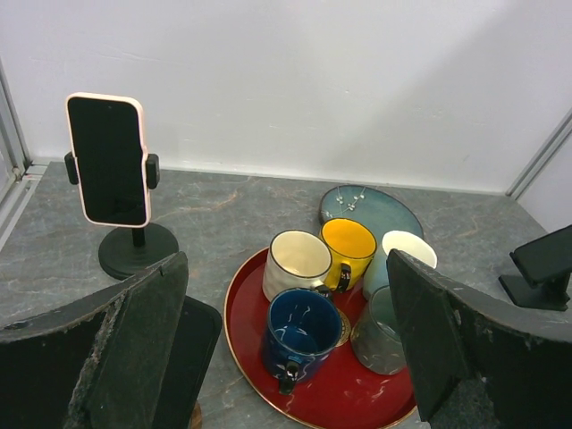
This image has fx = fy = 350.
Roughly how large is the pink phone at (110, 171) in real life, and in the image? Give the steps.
True size: about 15.1 cm
Edges: (102, 94), (117, 225)
Apparent size = sqrt((117 - 102)^2 + (225 - 94)^2) = 132 px
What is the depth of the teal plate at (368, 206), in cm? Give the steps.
True size: about 21.1 cm
Edges: (322, 196), (423, 233)
Apparent size = sqrt((423 - 322)^2 + (233 - 196)^2) = 108 px
Distance = focal length * true size / apparent size = 350 * 21.1 / 108 = 68.4 cm
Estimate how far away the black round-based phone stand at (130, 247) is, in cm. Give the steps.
True size: about 10.7 cm
Edges: (100, 264), (166, 229)
Apparent size = sqrt((166 - 100)^2 + (264 - 229)^2) = 75 px
Distance = focal length * true size / apparent size = 350 * 10.7 / 75 = 49.9 cm
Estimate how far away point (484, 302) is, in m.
0.089
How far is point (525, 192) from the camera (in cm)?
96.0
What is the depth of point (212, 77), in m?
0.634
